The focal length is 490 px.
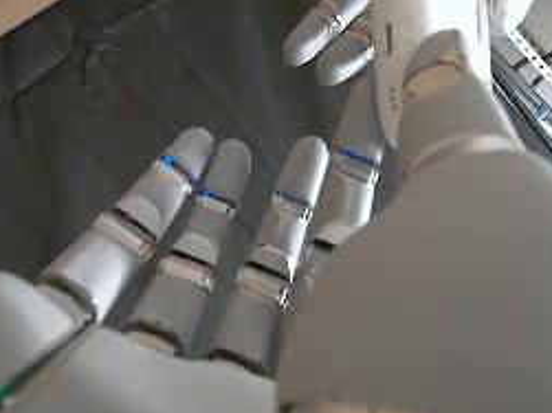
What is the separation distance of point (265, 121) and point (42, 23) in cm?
29.8

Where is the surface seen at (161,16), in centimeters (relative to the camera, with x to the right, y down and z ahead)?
(-15.4, -23.4, 68.1)

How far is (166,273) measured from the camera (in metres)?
0.13

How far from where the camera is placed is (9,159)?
1.655 feet

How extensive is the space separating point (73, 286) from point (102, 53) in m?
0.57

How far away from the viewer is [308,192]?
14.9 centimetres

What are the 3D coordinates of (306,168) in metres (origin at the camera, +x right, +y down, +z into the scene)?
(0.010, -0.011, 0.156)

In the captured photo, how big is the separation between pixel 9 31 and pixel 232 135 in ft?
0.91

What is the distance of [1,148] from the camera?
0.50 meters

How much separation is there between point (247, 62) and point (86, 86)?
246mm

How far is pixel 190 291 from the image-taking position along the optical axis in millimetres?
127

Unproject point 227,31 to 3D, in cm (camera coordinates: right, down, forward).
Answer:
(-7.1, -23.3, 74.0)

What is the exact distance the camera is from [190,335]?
115 millimetres

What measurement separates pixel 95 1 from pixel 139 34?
0.06 m

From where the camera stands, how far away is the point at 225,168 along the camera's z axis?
0.532 feet

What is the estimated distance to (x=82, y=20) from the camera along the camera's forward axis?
61.1 cm

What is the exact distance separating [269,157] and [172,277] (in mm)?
571

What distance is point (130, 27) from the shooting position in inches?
25.47
